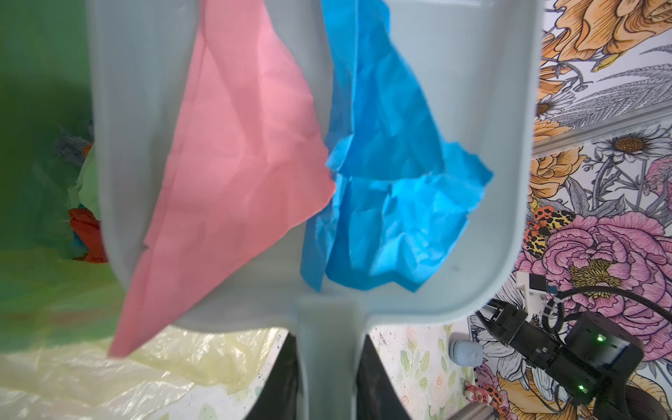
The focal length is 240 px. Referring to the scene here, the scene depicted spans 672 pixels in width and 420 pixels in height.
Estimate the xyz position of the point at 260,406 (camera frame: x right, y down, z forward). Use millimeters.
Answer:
(-18, 51, 63)

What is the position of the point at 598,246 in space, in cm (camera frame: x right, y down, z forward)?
(73.9, 11.3, 64.3)

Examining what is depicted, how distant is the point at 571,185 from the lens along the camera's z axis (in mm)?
701

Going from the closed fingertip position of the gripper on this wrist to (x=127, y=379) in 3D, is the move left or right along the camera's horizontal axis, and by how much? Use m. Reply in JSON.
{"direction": "left", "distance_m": 0.240}

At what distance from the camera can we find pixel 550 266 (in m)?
0.713

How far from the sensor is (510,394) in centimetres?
74.9

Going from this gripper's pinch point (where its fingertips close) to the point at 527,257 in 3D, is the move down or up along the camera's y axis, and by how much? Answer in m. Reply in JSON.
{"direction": "down", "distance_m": 0.114}

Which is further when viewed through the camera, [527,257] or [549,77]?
[527,257]

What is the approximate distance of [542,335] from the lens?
421mm

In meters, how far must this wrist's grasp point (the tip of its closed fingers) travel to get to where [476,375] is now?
0.963

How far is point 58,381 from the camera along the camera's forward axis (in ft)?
0.829

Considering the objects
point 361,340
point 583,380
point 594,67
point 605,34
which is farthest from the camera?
point 594,67

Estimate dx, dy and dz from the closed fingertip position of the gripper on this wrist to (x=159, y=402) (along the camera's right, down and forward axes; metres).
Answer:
(-0.211, 0.185, 0.203)

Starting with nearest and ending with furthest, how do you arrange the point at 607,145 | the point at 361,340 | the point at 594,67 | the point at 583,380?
the point at 361,340 < the point at 583,380 < the point at 594,67 < the point at 607,145

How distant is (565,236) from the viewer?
27.46 inches

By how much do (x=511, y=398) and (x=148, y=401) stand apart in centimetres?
98.9

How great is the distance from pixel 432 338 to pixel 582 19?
69.5 centimetres

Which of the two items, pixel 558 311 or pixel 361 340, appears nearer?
pixel 361 340

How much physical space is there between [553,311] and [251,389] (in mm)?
848

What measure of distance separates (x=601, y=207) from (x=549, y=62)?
0.455 meters

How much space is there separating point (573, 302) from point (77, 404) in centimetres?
105.3

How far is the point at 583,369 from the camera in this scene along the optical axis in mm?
374

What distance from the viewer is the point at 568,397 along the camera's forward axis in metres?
0.650

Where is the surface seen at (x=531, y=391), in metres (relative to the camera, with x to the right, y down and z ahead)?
(0.615, 0.533, 0.713)

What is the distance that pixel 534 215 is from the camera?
757 mm

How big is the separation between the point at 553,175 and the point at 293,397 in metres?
0.981

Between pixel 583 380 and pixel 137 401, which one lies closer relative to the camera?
pixel 137 401
